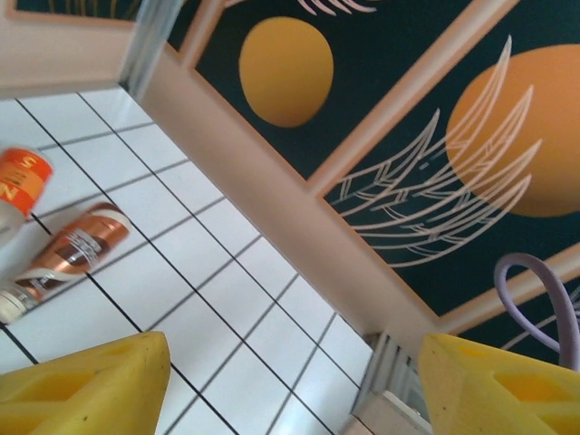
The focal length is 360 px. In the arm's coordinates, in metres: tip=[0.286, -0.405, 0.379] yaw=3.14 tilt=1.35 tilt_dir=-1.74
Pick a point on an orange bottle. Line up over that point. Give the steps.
Orange bottle: at (20, 186)
Spot straight below the gripper: below the image
Offset right in the image: about -0.161 m
Offset up in the image: about 0.274 m
Image right, in the arm's axes = (cos(yaw), sin(yaw)) = (cos(3.14), sin(3.14)) = (-1.000, 0.002)
Image up, in the arm's axes = (-sin(yaw), cos(yaw)) = (-0.002, -1.000)
Move = offset right * image right + offset up * image up = -0.161 * (-1.000, 0.002) + 0.274 * (-0.002, -1.000) = (0.160, -0.274) m
Target = tip + move = (0.286, -0.405) + (0.160, -0.274) = (0.446, -0.679) m
Length of the move = sqrt(0.160^2 + (-0.274)^2) = 0.317 m
Lined up already (within 0.02 m)? 0.317 >= 0.02, so no
